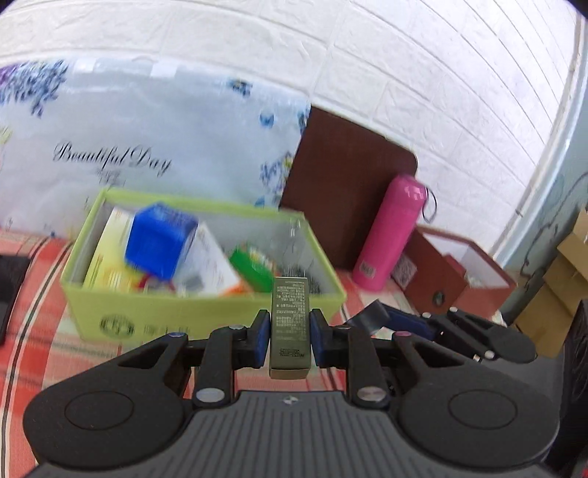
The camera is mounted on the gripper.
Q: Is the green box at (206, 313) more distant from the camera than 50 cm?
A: No
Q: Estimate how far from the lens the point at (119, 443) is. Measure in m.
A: 0.037 m
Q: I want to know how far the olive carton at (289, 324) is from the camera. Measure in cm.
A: 13.6 cm
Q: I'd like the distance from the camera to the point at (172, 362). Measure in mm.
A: 74 mm
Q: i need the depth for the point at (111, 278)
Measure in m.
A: 0.219 m
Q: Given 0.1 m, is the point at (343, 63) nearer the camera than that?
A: No
